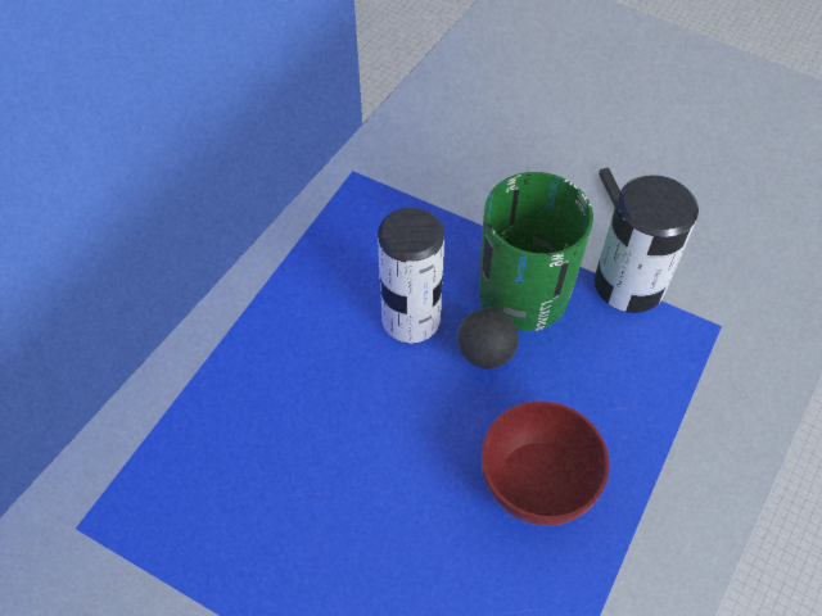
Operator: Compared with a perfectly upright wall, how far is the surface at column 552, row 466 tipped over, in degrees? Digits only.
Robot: 90
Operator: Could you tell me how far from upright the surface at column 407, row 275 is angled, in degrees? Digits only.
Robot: 0
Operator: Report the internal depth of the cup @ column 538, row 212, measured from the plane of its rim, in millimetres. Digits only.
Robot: 113
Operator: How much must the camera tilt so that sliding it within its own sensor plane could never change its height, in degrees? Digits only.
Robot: 33
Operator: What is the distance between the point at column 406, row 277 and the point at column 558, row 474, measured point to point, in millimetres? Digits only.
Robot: 202
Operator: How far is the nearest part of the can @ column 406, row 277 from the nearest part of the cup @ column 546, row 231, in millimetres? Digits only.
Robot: 38
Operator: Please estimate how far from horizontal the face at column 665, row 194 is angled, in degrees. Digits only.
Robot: 0
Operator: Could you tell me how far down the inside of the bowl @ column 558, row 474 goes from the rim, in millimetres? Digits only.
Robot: 40
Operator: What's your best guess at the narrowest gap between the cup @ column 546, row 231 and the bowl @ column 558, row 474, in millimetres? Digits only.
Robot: 93
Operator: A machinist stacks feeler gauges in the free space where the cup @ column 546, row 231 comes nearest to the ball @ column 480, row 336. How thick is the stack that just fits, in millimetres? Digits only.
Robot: 6
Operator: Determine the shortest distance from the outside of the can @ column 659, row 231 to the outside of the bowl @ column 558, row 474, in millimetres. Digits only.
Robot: 136
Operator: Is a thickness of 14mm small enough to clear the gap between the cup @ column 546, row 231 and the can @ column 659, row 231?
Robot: Yes.
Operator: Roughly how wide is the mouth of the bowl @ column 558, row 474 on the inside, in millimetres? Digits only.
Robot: 93
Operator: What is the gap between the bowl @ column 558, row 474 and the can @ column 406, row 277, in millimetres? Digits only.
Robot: 111
